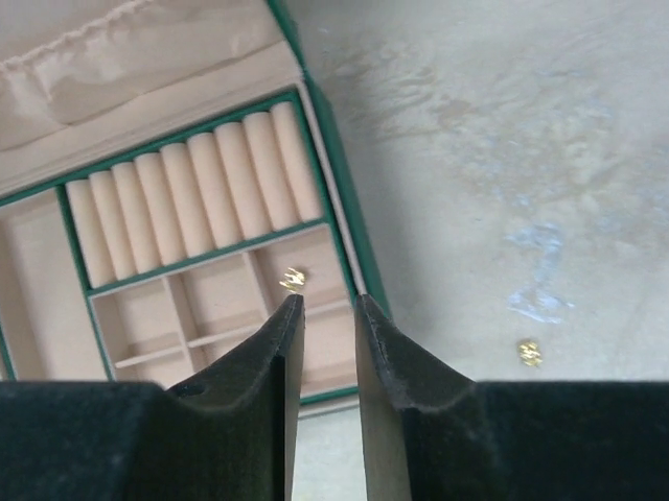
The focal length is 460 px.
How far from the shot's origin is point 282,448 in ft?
0.309

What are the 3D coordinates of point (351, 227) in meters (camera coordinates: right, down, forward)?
(0.009, -0.012, 0.226)

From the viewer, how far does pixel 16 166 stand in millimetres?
258

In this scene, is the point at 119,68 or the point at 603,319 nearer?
the point at 119,68

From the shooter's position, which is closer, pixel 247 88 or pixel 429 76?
pixel 247 88

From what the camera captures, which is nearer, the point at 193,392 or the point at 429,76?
the point at 193,392

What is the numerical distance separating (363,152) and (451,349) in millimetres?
131

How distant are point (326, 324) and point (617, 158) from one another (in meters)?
0.188

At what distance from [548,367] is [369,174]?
0.156m

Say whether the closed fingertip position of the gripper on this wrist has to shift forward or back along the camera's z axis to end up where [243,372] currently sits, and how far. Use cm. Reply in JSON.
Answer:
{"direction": "back", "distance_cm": 6.6}

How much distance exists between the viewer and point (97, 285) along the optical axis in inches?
9.96

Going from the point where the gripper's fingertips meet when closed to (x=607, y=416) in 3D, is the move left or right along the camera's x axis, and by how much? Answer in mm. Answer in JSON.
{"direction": "right", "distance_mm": 22}

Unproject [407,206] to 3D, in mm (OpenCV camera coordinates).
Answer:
(44, -27, 277)

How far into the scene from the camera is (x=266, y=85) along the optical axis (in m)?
0.230

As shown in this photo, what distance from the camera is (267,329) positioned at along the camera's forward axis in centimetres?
11.1

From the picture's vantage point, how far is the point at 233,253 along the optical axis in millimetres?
236

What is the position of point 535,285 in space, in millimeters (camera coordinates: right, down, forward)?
(118, 21, 264)

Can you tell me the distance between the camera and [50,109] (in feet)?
0.756

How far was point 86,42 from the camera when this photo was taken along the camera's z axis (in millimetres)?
200

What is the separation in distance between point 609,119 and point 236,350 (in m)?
0.256

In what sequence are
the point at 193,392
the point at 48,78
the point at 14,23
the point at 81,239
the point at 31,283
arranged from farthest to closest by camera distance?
the point at 31,283 > the point at 81,239 > the point at 48,78 > the point at 14,23 > the point at 193,392

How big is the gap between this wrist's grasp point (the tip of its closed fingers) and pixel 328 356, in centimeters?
10.1

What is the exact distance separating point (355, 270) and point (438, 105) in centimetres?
12.0

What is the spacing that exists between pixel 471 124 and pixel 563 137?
5.2 centimetres

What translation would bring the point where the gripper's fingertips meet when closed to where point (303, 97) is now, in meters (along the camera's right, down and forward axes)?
(-0.013, -0.093, 0.077)

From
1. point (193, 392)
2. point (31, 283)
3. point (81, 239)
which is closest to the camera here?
point (193, 392)

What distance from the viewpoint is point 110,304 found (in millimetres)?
259
